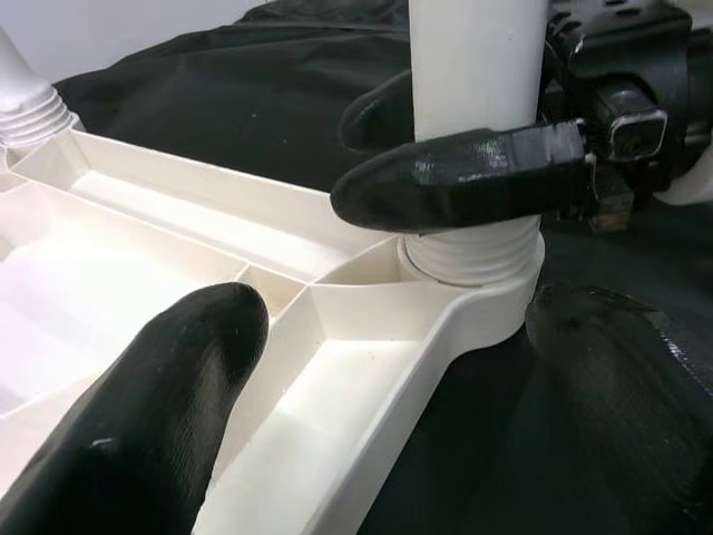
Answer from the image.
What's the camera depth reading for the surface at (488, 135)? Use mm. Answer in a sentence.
It's about 119 mm away.

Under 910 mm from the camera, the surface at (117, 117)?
Yep.

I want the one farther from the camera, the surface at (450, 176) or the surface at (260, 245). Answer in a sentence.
The more distant is the surface at (260, 245).

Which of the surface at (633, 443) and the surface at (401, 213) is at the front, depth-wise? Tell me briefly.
The surface at (633, 443), I think.

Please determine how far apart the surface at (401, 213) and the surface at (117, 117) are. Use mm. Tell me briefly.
Best guess: 345 mm.

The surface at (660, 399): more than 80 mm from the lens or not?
Nope.

